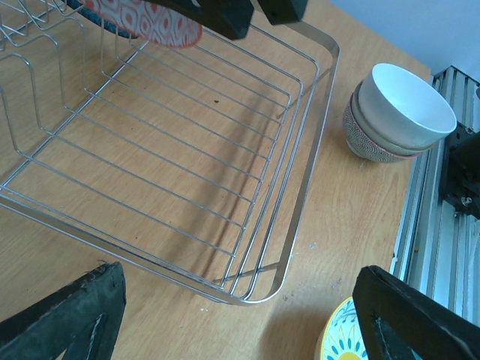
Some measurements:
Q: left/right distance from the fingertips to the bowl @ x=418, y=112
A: 9.4 in right
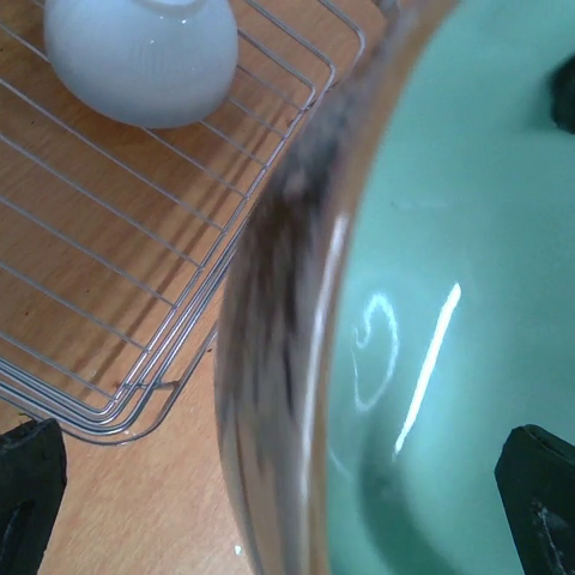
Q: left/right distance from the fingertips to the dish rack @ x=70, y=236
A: 5.1 in left
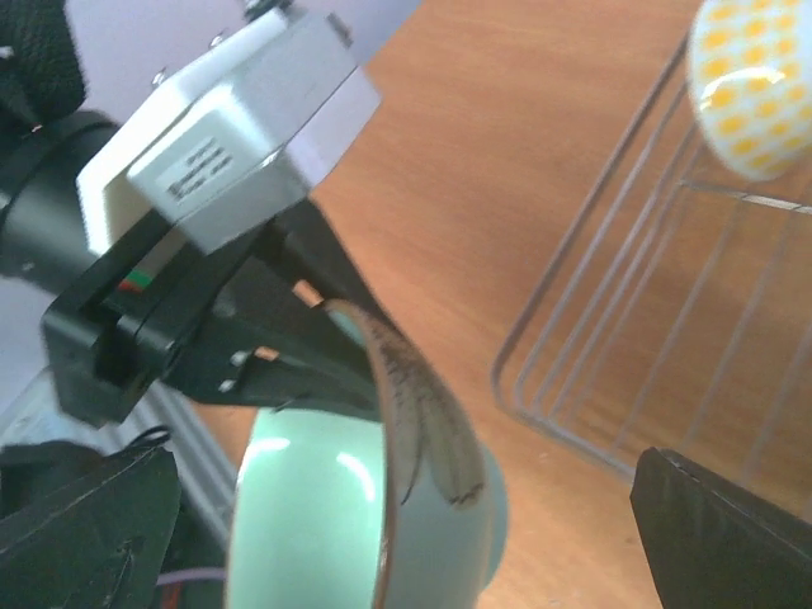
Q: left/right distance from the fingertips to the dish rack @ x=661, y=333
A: 6.6 in right
